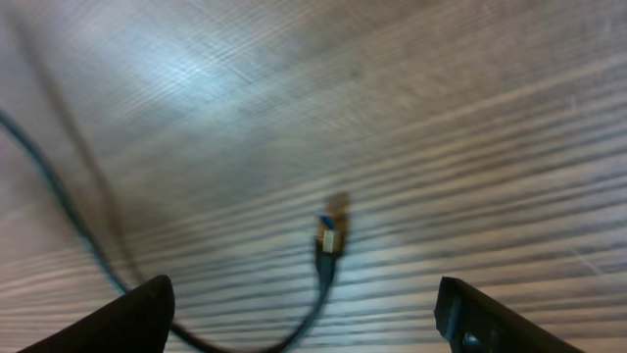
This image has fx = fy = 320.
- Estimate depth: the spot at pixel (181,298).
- about 203 mm
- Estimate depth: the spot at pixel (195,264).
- about 188 mm
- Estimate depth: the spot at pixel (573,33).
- about 97 mm
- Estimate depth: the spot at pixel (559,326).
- about 128 mm
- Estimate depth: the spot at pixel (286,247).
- about 161 mm
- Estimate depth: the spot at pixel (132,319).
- about 73 mm
